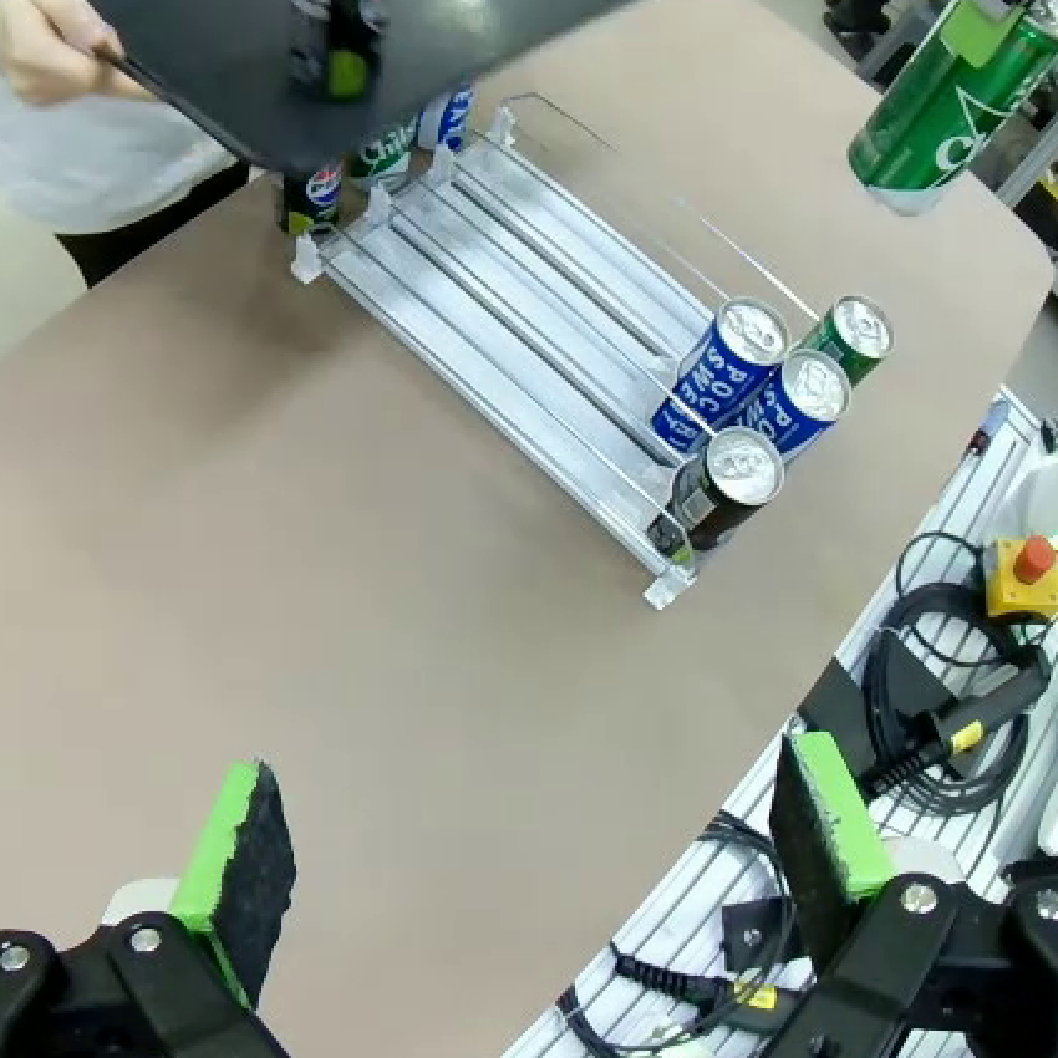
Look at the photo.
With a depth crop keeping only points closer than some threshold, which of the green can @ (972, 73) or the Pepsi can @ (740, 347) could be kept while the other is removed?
the green can
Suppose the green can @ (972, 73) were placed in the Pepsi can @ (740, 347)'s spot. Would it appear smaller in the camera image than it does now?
yes
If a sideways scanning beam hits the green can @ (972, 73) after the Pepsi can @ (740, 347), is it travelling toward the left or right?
right
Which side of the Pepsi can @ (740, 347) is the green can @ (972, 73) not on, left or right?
left
